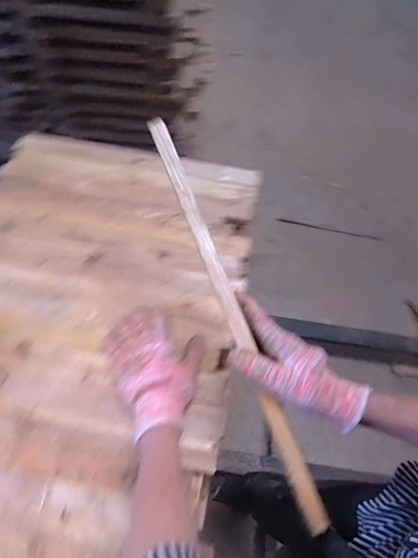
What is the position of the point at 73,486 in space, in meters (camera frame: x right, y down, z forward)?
(-0.172, 0.262, 0.452)

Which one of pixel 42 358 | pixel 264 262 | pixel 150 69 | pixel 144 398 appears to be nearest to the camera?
pixel 144 398

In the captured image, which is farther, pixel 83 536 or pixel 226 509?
pixel 226 509

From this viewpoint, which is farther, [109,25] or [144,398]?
[109,25]

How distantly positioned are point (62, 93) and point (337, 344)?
1.409m

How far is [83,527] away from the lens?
0.435 metres

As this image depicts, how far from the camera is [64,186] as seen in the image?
687 mm

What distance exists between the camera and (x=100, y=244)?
615 mm

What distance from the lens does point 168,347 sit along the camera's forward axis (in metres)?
0.515

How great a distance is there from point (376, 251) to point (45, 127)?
61.77 inches

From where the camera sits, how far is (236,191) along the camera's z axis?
0.703 meters

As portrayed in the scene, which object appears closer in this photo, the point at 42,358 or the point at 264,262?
the point at 42,358

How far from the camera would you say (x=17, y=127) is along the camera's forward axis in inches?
58.87

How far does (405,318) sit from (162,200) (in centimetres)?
132.6

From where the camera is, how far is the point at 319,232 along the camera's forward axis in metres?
1.663

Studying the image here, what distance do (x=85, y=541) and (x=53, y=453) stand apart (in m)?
0.110

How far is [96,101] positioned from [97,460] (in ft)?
4.375

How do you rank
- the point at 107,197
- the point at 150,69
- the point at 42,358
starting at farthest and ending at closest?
the point at 150,69 → the point at 107,197 → the point at 42,358

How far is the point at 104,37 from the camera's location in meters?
1.188

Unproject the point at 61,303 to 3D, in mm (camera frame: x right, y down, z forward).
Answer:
(-234, 38, 564)

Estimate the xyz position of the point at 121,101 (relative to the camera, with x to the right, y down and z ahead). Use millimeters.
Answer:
(-334, -676, 1360)

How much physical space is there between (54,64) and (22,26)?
5.30 inches

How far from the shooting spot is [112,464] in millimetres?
467
